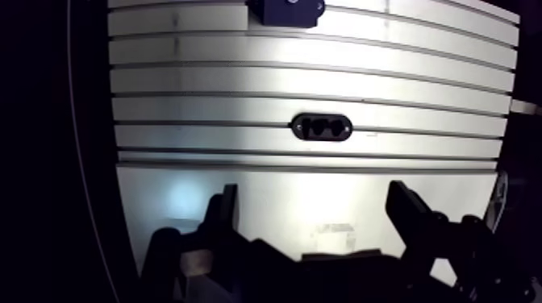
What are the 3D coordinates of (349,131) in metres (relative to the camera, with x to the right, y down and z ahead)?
(0.153, -0.039, 0.509)

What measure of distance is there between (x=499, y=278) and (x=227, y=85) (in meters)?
0.46

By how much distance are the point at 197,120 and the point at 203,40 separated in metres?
0.13

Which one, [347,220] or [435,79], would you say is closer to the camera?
[435,79]

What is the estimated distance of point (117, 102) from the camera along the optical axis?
49.7cm

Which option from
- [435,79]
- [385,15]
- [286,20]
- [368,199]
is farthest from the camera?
[368,199]

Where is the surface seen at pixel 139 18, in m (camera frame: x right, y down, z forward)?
(-0.198, -0.224, 0.447)

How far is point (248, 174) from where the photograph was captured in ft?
1.76

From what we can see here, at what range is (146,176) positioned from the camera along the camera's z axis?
533mm

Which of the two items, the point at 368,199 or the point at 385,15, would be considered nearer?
the point at 385,15

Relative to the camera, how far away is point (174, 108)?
50.3cm

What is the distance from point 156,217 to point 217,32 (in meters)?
0.36

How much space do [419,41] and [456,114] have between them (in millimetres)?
163

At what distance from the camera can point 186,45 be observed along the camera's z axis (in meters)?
0.47

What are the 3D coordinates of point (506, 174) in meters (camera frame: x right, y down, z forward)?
(0.565, 0.045, 0.542)

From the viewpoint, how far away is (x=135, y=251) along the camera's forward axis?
1.949 feet

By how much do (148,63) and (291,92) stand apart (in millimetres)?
242

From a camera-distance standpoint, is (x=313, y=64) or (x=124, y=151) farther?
(x=124, y=151)

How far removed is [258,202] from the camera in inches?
21.96

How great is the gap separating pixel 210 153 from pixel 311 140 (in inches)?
6.84

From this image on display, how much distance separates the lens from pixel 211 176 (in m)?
0.54

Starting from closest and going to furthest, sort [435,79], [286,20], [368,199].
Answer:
[286,20] → [435,79] → [368,199]

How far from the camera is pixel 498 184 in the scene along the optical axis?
0.55 metres
